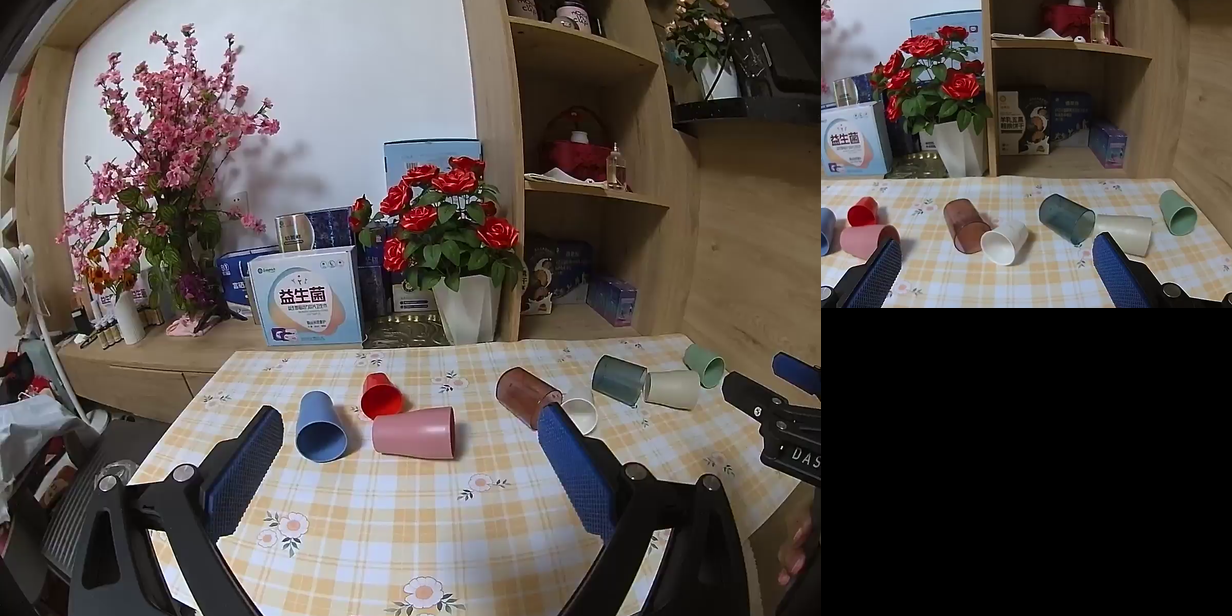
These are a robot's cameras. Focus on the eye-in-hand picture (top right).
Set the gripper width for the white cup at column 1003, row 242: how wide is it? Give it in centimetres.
Roughly 6.1 centimeters.
